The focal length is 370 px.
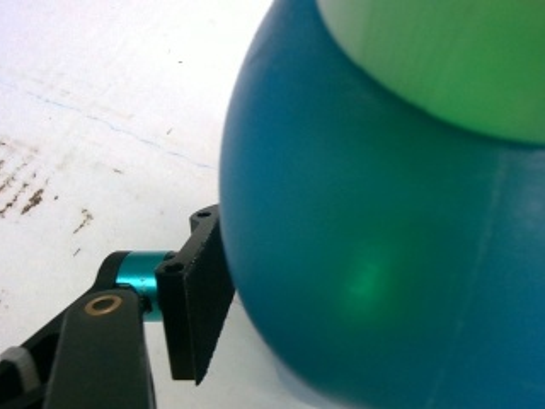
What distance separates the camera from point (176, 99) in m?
0.254

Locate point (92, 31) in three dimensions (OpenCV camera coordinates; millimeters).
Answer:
(-132, -128, 285)

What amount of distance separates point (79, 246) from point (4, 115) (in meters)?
0.112

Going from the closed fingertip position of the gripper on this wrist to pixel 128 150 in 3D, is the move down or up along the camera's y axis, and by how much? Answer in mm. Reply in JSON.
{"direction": "up", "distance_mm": 40}

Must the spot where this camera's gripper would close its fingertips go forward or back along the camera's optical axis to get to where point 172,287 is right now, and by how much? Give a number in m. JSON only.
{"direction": "back", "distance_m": 0.022}

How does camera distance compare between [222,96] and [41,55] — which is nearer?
[222,96]

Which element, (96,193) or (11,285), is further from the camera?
(96,193)

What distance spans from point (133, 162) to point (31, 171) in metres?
0.059

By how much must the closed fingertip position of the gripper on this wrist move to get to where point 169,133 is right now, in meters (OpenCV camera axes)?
(-0.084, -0.051, 0.131)

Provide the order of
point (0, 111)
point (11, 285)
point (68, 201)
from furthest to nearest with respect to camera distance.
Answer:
1. point (0, 111)
2. point (68, 201)
3. point (11, 285)

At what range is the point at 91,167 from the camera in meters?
0.233

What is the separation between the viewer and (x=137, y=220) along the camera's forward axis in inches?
8.53

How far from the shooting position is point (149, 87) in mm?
260

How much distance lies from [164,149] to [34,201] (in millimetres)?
77

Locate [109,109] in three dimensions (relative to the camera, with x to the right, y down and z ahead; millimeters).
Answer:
(-106, -62, 252)

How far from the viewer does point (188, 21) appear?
0.288 metres

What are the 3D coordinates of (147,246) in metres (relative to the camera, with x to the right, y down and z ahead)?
(-0.068, 0.023, 0.210)

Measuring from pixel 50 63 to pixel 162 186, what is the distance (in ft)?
0.438

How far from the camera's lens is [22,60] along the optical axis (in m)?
0.273

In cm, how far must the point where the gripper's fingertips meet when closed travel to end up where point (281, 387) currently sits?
10.4

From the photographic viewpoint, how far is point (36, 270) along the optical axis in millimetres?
206

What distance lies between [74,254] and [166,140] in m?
0.084

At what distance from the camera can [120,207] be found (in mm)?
221

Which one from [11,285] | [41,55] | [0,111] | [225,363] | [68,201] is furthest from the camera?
[41,55]

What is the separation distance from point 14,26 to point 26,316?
0.219 meters

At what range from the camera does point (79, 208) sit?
22.1cm

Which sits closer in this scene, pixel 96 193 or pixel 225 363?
pixel 225 363
